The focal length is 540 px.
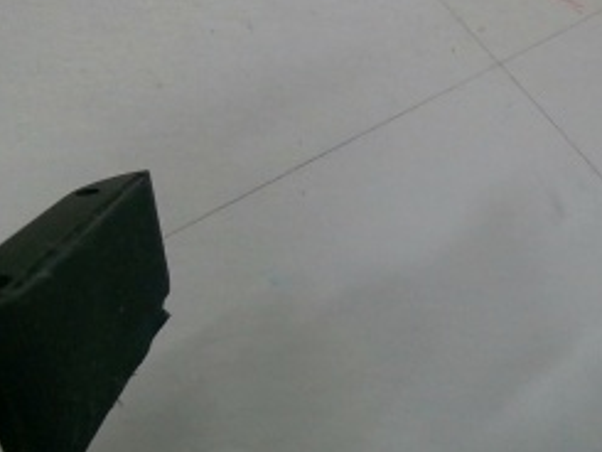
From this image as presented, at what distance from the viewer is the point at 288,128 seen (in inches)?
6.07

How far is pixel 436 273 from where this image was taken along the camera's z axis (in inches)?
5.36

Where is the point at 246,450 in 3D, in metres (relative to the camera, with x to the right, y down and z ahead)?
(-0.012, 0.050, 0.119)

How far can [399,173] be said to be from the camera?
0.487ft

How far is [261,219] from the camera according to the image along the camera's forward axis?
0.468 feet

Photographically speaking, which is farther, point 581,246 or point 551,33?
point 551,33

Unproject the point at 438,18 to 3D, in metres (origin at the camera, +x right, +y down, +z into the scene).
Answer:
(0.046, -0.069, 0.173)

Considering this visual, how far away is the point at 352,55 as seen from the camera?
0.166 m

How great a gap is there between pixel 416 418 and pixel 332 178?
0.067 m

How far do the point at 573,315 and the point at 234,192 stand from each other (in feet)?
0.313

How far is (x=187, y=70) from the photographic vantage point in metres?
0.162

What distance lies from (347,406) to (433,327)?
0.029 m

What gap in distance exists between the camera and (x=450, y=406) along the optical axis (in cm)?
12.2

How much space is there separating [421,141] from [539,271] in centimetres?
5.0

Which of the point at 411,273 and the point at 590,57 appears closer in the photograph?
the point at 411,273

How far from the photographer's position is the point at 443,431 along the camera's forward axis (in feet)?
0.393

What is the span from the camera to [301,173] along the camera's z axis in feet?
0.487

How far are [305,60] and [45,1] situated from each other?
0.078 meters

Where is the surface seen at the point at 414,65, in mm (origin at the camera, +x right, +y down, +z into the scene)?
(36, -50, 165)

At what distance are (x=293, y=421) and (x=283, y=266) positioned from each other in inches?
1.48
